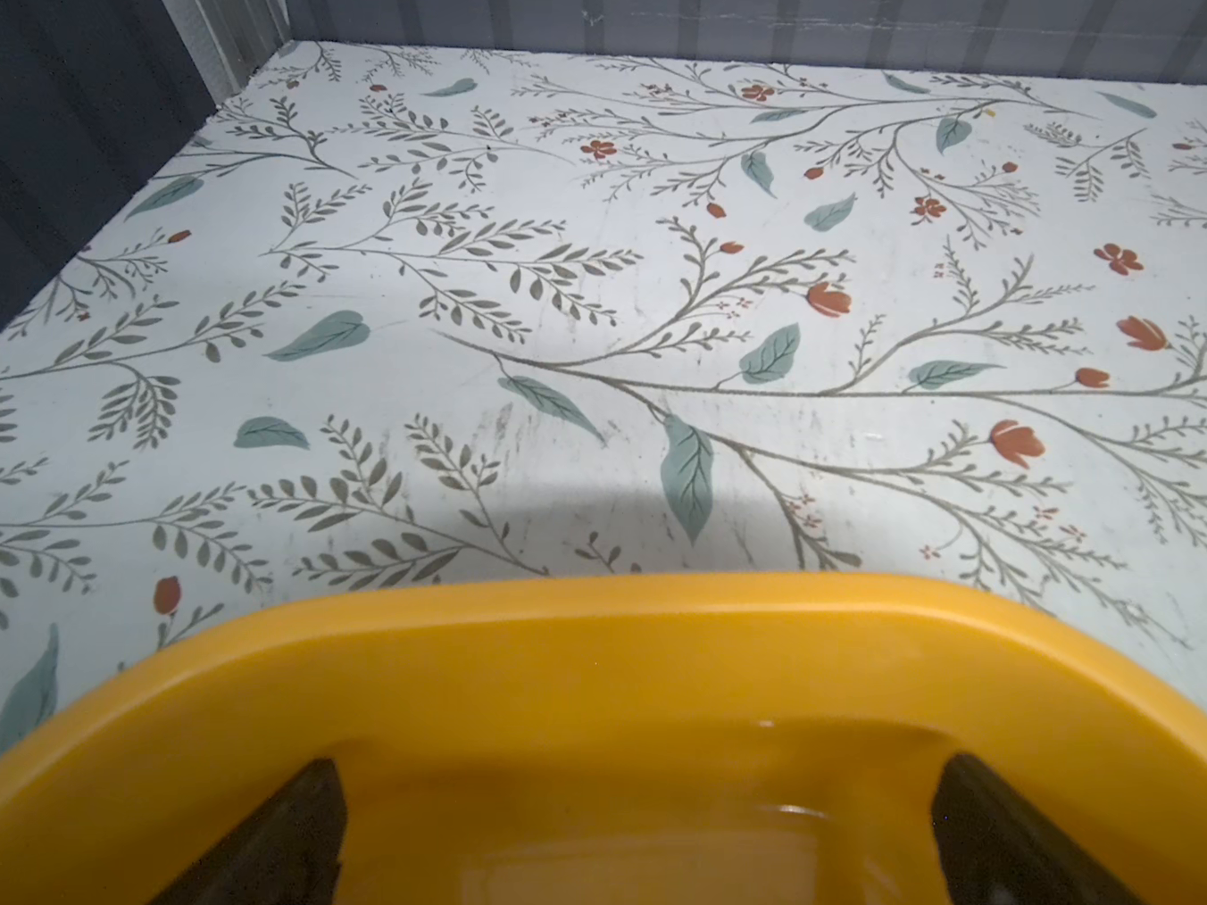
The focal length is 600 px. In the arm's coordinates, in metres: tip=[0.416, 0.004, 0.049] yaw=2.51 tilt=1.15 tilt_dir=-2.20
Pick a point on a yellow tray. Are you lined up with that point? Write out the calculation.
Yellow tray: at (641, 824)
Going straight down, the gripper lands at: (635, 829)
Offset right in the picture ≈ 0.001 m
Offset up in the picture ≈ 0.001 m
Picture right, in the arm's axes = (cos(yaw), sin(yaw)) = (cos(2.51), sin(2.51)) = (-0.807, 0.590)
Picture up, in the arm's axes = (-sin(yaw), cos(yaw)) = (-0.590, -0.807)
Move = offset right × picture right + offset up × picture up = 0.001 × (-0.807, 0.590) + 0.001 × (-0.590, -0.807) = (-0.001, 0.000) m
New position = tip + move = (0.416, 0.004) + (-0.001, 0.000) = (0.415, 0.004) m
Length of the move = √((-0.001)² + 0.000²) = 0.001 m
Lined up (within 0.02 m)? 0.001 < 0.02, so yes
